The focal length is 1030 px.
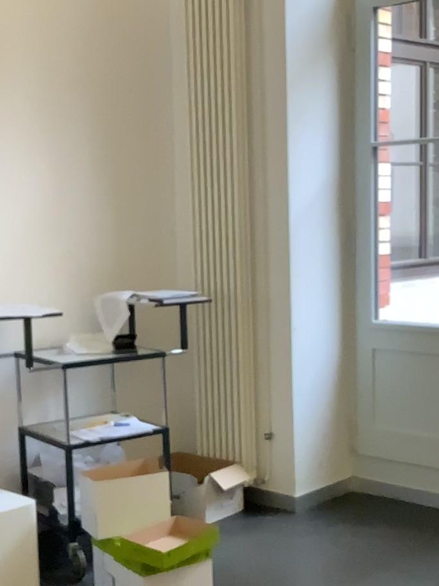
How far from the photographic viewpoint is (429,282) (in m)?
4.98

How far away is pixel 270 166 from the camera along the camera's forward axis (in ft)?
16.2

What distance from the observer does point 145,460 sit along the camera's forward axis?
4.43m

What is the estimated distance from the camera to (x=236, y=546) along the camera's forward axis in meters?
4.62

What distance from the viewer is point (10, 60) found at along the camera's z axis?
4.78m
